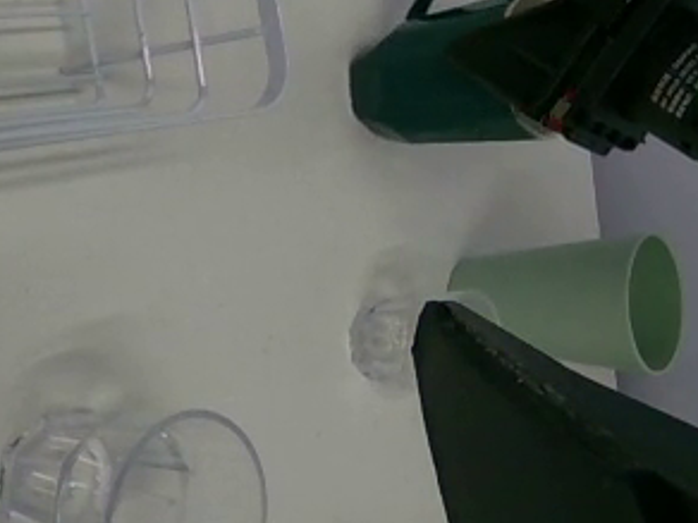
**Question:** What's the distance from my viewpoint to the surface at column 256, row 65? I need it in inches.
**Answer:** 20.4 inches

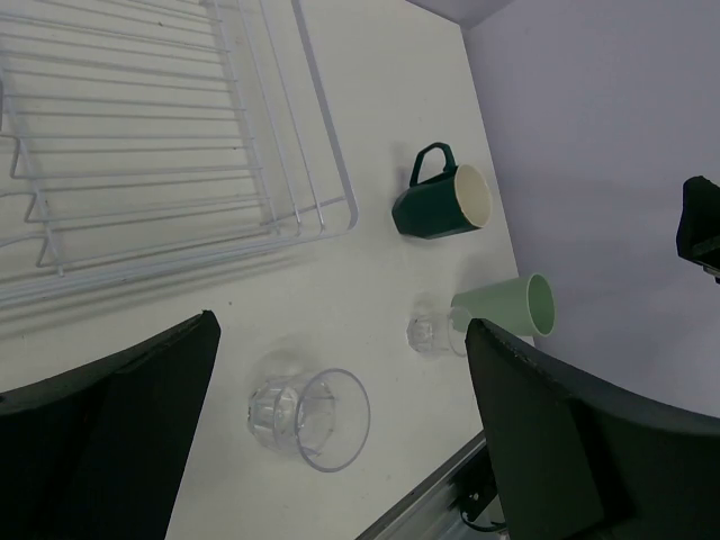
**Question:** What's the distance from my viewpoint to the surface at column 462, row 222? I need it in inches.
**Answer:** 21.0 inches

